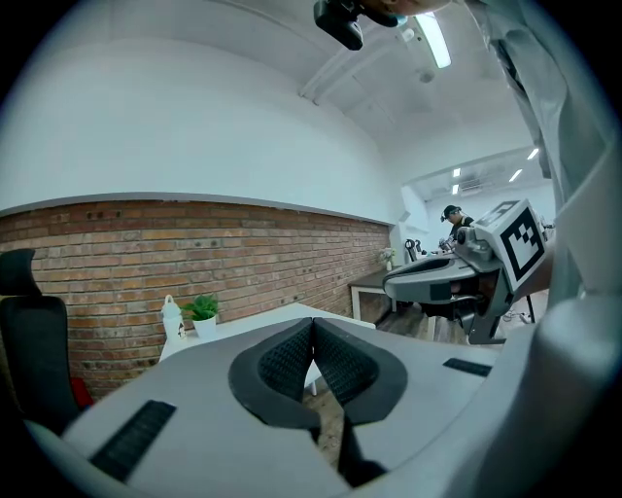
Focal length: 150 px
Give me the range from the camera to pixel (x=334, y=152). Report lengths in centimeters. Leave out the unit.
146.5
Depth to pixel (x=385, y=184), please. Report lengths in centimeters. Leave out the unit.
250.7
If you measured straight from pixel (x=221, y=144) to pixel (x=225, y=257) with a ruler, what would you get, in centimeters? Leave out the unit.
67.3
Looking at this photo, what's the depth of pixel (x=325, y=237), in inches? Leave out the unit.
54.2
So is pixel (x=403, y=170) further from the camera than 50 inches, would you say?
yes
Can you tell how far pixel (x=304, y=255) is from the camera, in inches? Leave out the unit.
46.5
